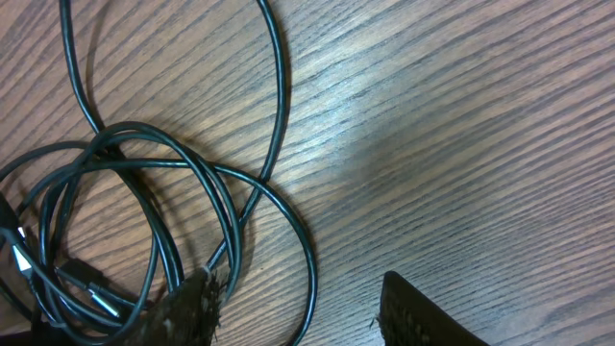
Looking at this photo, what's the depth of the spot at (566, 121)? 13.6 cm.
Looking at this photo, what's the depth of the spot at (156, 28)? 17.0 cm.
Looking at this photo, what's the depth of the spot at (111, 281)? 19.8 cm.
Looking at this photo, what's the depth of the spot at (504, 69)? 13.9 cm.
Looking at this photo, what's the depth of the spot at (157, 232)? 17.3 cm.
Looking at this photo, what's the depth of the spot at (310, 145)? 16.1 cm.
